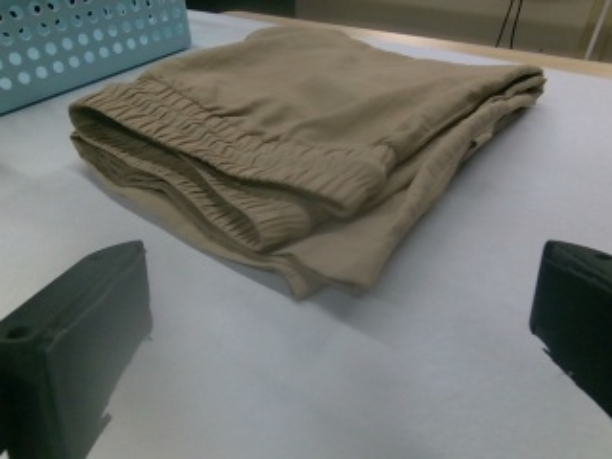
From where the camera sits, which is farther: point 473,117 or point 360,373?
point 473,117

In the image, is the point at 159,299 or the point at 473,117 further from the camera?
the point at 473,117

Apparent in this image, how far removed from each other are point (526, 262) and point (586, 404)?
67 mm

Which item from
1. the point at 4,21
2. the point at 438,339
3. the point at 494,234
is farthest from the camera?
the point at 4,21

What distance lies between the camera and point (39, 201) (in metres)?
0.24

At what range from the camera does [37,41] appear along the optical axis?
339 millimetres

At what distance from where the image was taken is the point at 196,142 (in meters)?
0.22

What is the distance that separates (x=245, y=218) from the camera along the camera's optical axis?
20.1cm

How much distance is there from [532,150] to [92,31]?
0.37 m

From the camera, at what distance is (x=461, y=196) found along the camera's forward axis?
229mm

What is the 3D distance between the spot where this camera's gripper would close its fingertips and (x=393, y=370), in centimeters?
6.4

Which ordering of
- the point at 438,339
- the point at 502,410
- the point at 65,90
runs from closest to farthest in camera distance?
the point at 502,410 → the point at 438,339 → the point at 65,90

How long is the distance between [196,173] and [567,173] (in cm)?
21.0

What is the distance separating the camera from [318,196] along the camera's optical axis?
0.603 feet

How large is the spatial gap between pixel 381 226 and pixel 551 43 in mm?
1385

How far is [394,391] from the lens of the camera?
14.6 cm

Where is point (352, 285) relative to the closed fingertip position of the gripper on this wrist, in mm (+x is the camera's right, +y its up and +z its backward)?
(11, -13, -49)

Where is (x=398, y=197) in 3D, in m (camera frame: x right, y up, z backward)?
(0.046, 0.016, -0.207)

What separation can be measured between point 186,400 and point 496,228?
16.3 cm

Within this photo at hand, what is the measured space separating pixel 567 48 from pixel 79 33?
1351mm

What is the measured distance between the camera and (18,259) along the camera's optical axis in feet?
0.68

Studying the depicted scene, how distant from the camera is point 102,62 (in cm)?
38.7

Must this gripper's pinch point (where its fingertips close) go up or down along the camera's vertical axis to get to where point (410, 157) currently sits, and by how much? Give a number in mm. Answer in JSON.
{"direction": "up", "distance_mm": 46}

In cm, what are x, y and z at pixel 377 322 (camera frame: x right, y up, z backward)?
(2.9, -3.8, -16.9)

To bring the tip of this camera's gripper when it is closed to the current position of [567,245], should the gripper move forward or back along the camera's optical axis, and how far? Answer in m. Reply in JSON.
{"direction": "back", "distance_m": 0.028}

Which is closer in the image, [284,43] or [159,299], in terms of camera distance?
[159,299]

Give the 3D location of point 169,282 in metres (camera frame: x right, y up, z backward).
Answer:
(-0.063, -0.024, -0.190)
